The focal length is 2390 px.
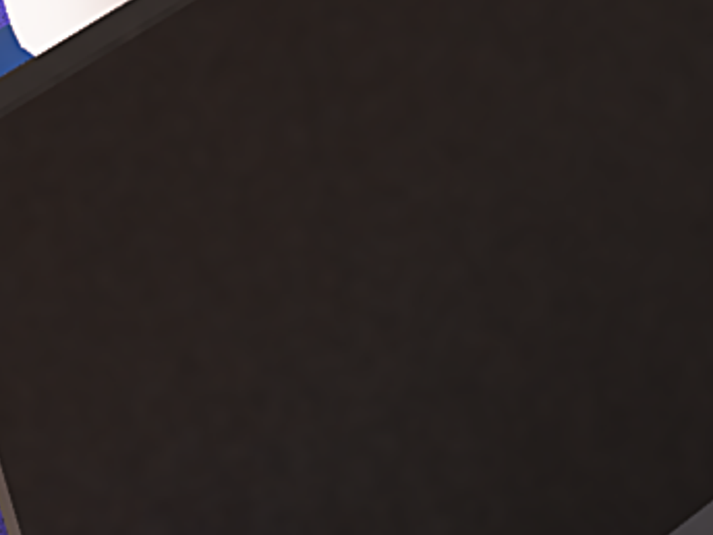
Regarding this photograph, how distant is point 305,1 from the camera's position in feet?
1.506

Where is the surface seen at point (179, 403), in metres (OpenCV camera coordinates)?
(-0.039, 0.030, 0.527)

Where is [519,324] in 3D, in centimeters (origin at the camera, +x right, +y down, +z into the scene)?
(4.2, 1.5, 61.5)

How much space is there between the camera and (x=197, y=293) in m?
0.503

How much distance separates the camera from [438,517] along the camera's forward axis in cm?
66.1

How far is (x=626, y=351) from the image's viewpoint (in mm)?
672

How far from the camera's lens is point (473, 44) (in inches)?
20.09

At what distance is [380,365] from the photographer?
57.9 cm

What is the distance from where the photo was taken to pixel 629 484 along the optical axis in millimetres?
741

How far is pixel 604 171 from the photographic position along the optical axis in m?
0.590

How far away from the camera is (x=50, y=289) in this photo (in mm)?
466

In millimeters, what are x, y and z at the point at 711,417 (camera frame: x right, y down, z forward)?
(112, 47, 751)
